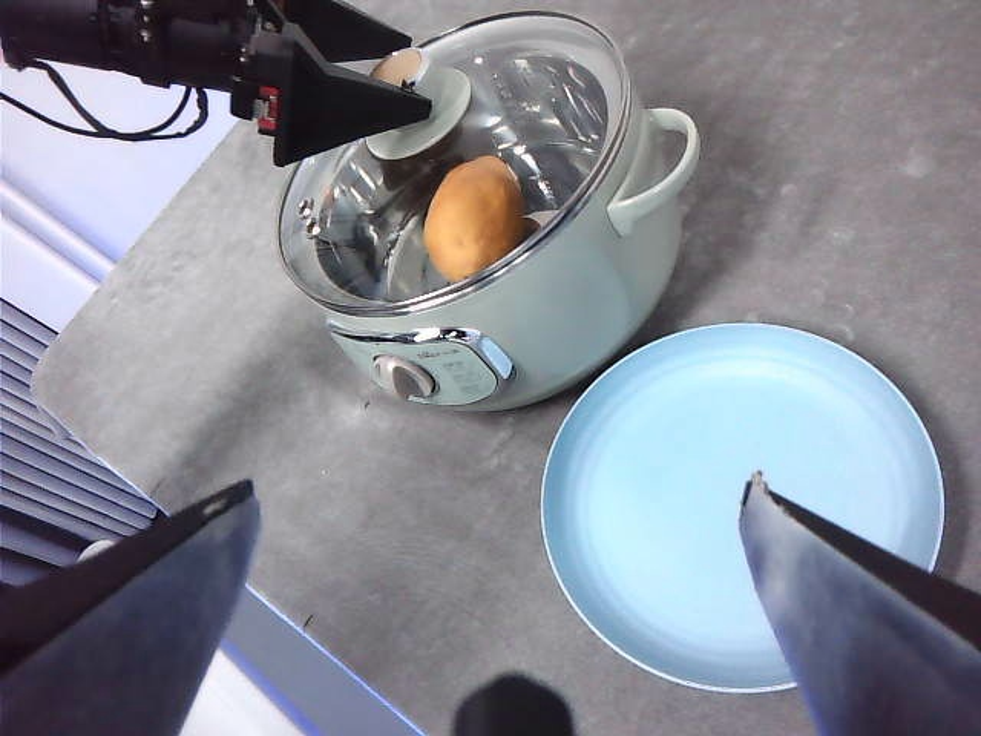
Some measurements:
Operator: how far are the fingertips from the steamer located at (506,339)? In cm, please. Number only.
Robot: 25.7
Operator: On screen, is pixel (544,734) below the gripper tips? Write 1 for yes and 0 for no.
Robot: 1
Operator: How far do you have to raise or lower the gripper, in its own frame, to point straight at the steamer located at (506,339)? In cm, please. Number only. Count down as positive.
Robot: 5.4
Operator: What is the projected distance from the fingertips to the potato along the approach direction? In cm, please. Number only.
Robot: 32.4
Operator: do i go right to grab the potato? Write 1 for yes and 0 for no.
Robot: 0
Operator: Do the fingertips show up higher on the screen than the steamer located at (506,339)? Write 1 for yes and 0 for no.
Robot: 0
